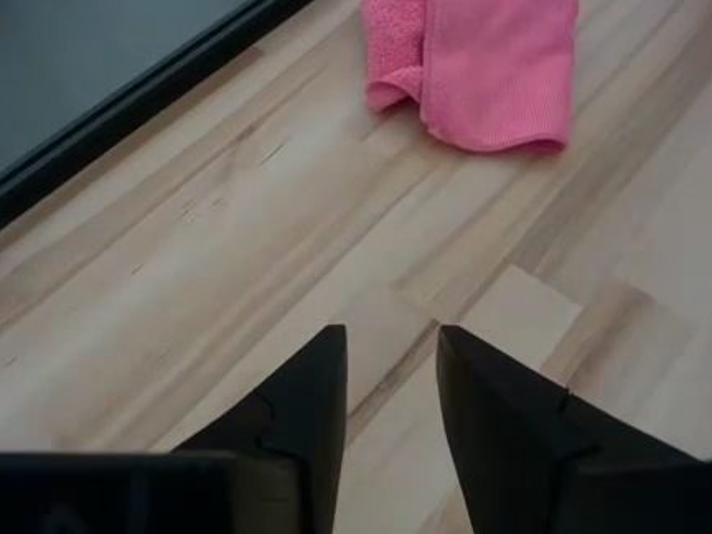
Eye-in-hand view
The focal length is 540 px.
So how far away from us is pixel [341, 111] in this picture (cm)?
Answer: 34.8 cm
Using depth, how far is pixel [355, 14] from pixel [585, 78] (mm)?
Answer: 174 mm
